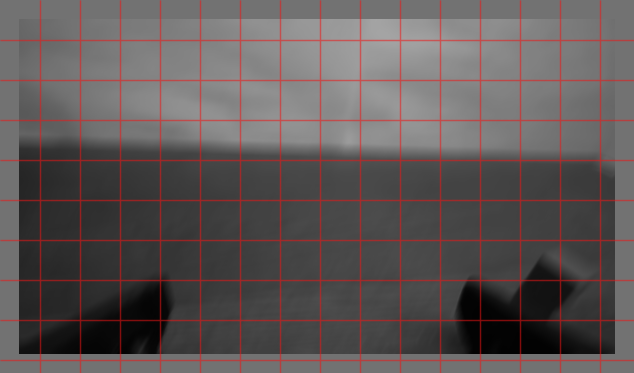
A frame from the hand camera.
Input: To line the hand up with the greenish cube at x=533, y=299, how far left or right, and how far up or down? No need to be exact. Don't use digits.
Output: right: seven inches, then down: five inches
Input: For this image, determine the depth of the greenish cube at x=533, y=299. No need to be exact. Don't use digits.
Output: ten inches
